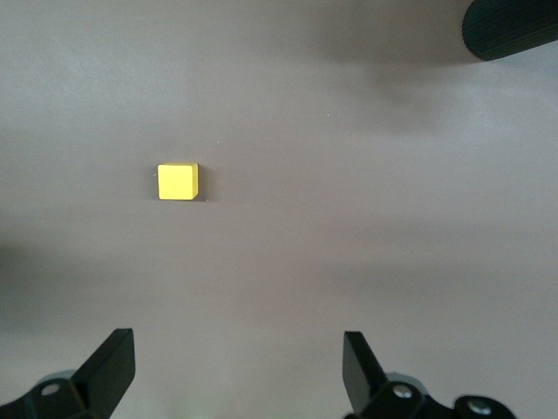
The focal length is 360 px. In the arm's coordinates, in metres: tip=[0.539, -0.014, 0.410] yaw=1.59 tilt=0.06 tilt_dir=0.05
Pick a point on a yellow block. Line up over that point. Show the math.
Yellow block: pixel (179, 181)
Spot straight below the gripper: (255, 201)
Offset right in the image ≈ -0.107 m
Offset up in the image ≈ 0.039 m
Image right, in the arm's axes = (cos(yaw), sin(yaw)) = (cos(1.59), sin(1.59)) = (-0.019, 1.000)
Image up, in the arm's axes = (-sin(yaw), cos(yaw)) = (-1.000, -0.019)
Move = offset right × image right + offset up × image up = -0.107 × (-0.019, 1.000) + 0.039 × (-1.000, -0.019) = (-0.037, -0.108) m
Goal = tip + move = (0.539, -0.014) + (-0.037, -0.108) = (0.502, -0.122) m
Length of the move = √((-0.037)² + (-0.108)²) = 0.114 m
Lined up before the move (within 0.02 m)? 0.114 ≥ 0.02, so no
